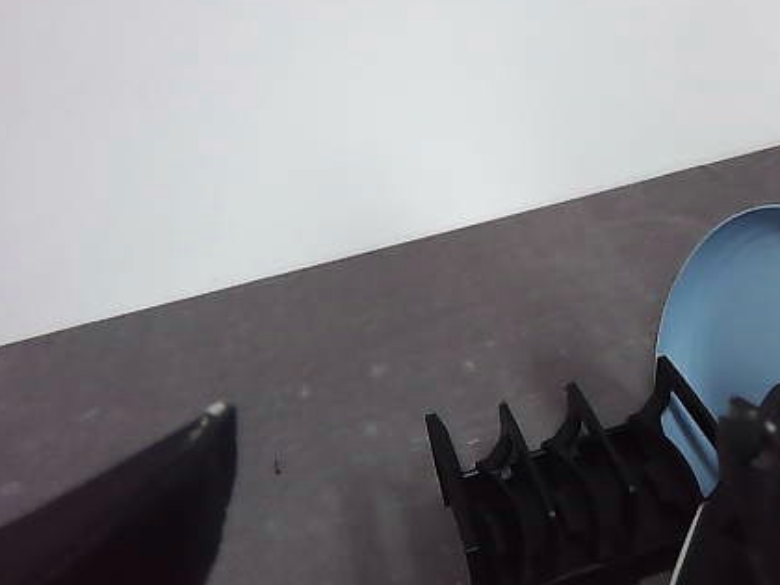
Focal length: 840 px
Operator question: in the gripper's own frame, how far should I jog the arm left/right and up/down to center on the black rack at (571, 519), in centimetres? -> right: 5.9, then down: 27.9
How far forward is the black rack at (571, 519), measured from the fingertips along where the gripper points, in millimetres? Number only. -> 341
